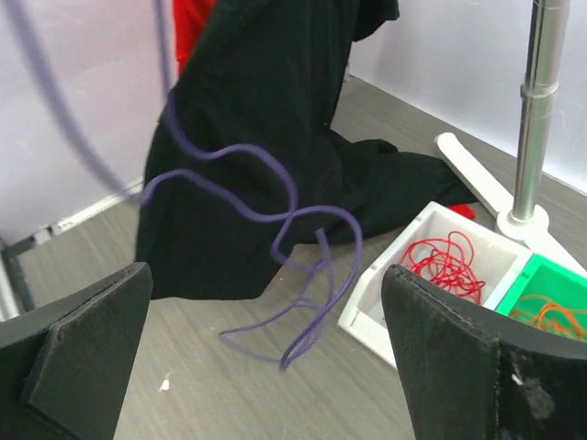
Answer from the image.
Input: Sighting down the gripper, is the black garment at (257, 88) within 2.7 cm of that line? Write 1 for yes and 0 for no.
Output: 0
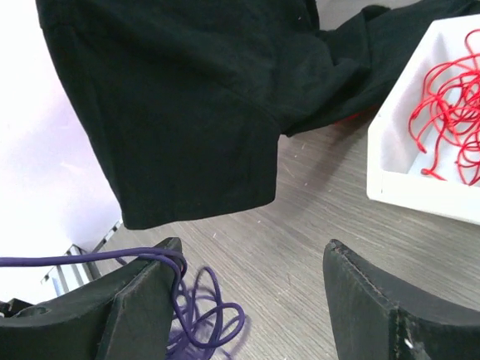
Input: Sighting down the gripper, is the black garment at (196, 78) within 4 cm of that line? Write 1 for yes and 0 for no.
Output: 0
